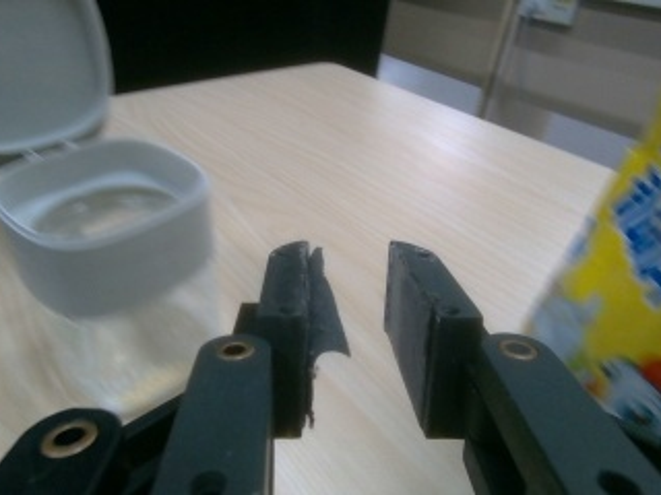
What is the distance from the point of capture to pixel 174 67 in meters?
0.978

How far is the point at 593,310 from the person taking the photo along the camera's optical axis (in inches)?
6.19

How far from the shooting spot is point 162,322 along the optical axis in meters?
0.253

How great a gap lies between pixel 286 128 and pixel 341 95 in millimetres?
138

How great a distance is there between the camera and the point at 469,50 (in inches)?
66.90

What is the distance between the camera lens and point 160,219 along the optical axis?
0.523 feet

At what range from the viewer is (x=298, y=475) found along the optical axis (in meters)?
0.193

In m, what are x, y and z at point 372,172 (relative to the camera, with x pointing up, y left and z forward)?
(0.071, -0.039, 0.426)

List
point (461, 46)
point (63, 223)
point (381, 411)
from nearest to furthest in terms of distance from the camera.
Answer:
point (63, 223), point (381, 411), point (461, 46)

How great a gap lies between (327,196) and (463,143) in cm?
20.2

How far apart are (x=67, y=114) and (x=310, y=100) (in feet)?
1.309

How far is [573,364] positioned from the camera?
16.1 cm

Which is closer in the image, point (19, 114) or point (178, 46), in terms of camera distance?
point (19, 114)

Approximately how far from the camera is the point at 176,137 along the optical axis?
1.484 feet

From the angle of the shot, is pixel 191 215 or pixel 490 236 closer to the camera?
pixel 191 215

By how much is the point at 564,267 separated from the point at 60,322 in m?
0.257

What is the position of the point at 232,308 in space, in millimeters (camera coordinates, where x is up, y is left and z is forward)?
(-37, 59, 268)
